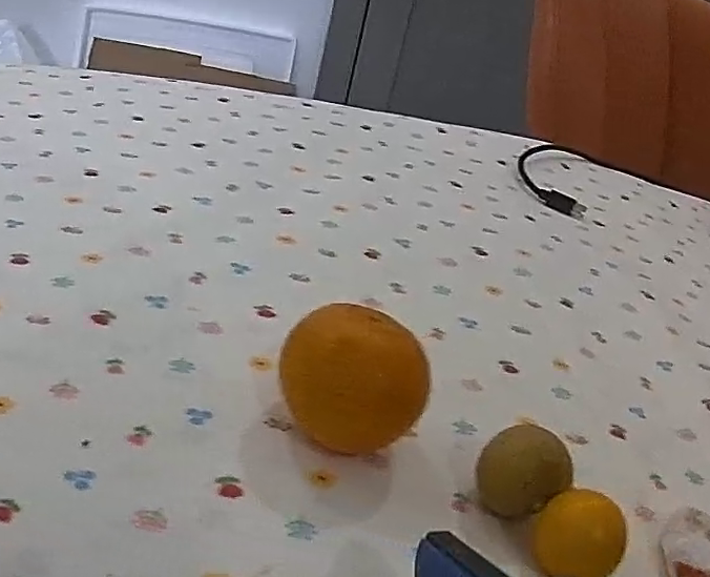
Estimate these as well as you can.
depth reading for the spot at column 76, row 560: 0.158m
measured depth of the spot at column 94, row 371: 0.217m
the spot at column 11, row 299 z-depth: 0.237m
